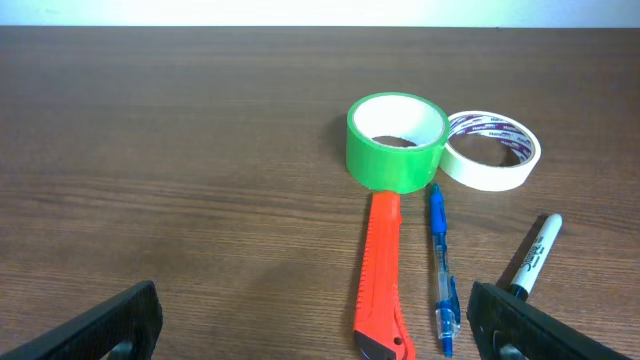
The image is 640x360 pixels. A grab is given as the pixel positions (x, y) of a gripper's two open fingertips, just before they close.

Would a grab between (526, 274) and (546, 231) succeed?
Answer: No

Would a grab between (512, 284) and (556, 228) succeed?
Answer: No

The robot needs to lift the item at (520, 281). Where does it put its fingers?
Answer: [[513, 241], [560, 267]]

